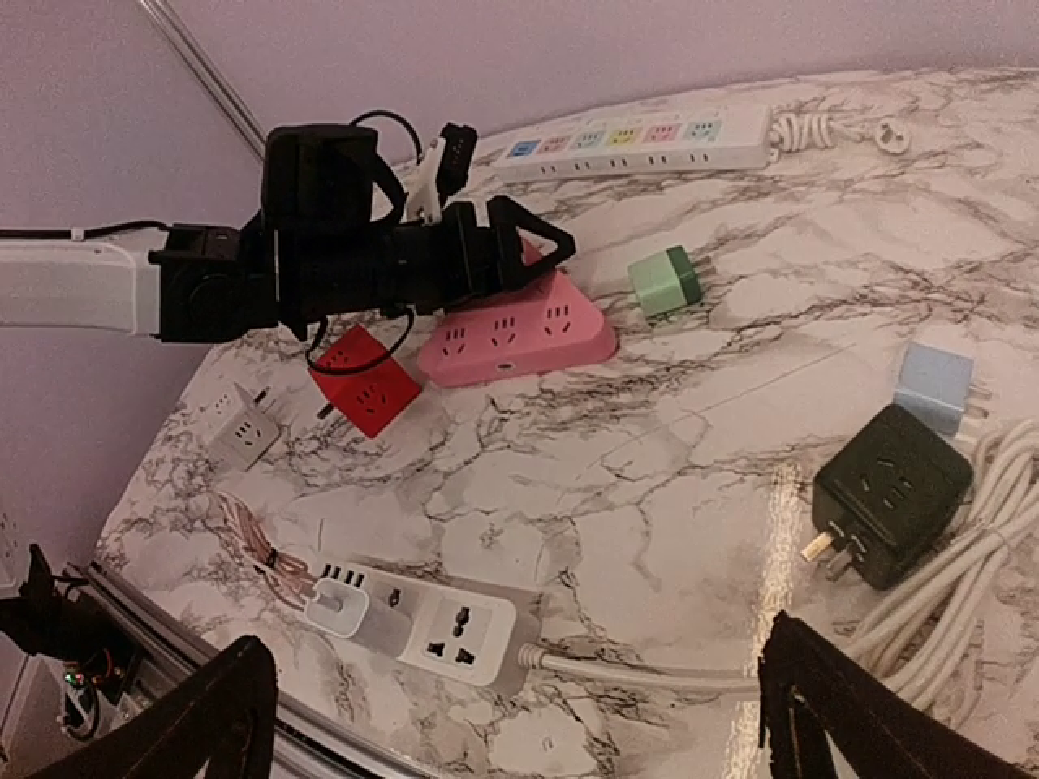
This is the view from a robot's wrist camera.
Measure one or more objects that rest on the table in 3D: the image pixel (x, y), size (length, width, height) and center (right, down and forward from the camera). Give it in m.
black power adapter: [887, 497], [0.069, 0.056, 0.058], [0.169, 0.058, 0.217] m
green plug adapter: [666, 281], [0.045, 0.037, 0.028], [0.105, -0.074, 0.390] m

